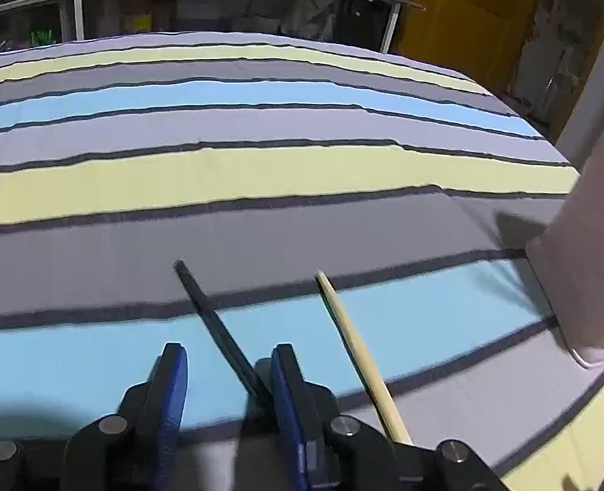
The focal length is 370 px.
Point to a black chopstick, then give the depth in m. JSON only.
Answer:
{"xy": [214, 317], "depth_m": 0.135}

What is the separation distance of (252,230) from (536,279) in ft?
0.598

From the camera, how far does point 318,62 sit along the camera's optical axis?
356mm

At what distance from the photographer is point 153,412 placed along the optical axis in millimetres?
78

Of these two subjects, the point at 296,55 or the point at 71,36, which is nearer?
the point at 296,55

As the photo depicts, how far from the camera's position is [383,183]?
22.0 cm

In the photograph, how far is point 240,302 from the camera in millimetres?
142

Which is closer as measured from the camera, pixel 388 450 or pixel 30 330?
pixel 388 450

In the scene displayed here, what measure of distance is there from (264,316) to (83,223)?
0.093 metres

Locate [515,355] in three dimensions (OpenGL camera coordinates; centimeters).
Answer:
(10.9, -5.2, -15.7)

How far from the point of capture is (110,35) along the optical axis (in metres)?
1.005

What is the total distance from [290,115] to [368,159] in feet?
0.213

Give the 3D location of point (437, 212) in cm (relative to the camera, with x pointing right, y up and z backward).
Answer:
(8.4, 2.0, -21.5)

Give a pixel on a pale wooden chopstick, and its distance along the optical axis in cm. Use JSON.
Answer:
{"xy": [358, 356], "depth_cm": 13.8}

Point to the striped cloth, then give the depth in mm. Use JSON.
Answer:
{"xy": [175, 176], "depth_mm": 183}

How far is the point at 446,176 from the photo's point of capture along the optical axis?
250 mm

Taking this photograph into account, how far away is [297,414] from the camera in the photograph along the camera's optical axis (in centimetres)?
8.3

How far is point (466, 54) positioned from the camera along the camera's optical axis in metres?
1.421

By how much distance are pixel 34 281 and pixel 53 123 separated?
0.134 meters

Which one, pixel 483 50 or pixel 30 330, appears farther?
pixel 483 50
